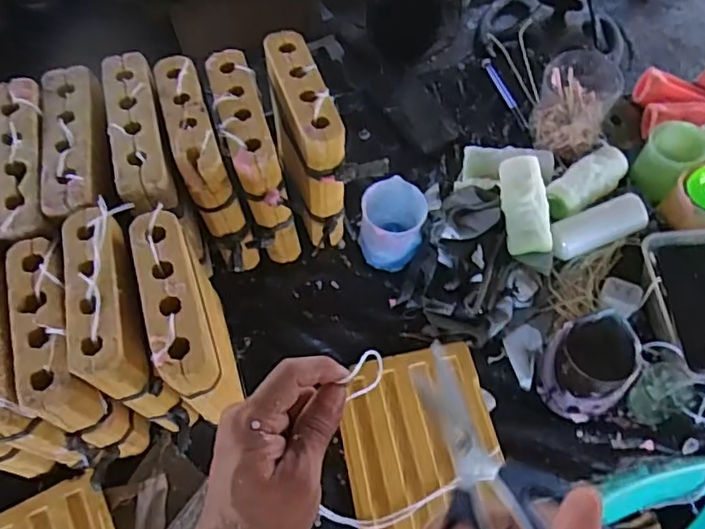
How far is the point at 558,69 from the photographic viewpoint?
738 mm

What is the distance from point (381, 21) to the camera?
5.364ft

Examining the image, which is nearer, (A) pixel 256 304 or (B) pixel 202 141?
(B) pixel 202 141

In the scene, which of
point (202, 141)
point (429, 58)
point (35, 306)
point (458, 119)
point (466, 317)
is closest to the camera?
point (35, 306)

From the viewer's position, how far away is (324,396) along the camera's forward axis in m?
0.37

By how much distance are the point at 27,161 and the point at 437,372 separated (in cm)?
47.1

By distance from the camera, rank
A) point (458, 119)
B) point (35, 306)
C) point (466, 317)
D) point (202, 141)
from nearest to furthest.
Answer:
1. point (35, 306)
2. point (202, 141)
3. point (466, 317)
4. point (458, 119)

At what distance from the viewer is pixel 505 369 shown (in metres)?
0.66

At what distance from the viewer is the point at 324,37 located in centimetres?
189.3

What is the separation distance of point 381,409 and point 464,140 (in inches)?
15.51

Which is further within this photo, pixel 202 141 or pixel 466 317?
pixel 466 317

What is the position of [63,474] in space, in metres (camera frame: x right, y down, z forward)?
(-0.298, 0.216, 0.605)

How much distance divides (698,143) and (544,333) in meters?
0.33

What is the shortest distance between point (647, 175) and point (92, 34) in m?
1.79

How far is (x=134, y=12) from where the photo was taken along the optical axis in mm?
1790

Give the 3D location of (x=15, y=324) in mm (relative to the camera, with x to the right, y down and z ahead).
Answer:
(-281, 50, 491)

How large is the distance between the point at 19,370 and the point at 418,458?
38.0 centimetres

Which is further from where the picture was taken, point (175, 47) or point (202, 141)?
point (175, 47)

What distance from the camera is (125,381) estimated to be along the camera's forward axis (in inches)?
19.31

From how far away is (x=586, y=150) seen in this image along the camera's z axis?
766 mm

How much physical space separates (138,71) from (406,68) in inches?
48.59

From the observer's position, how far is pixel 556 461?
0.61m

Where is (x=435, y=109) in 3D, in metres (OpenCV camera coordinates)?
(0.118, -0.221, 0.839)
